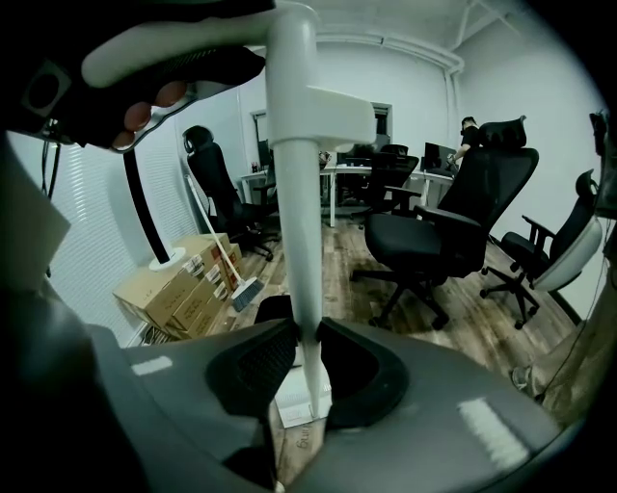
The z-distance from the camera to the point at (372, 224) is 75.0 cm.
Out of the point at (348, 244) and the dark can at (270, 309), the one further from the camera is the point at (348, 244).
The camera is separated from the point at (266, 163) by 204.2 cm.
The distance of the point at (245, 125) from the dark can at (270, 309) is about 252.8 cm.
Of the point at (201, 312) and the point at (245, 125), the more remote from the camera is the point at (245, 125).
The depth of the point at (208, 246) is 78.6 cm.
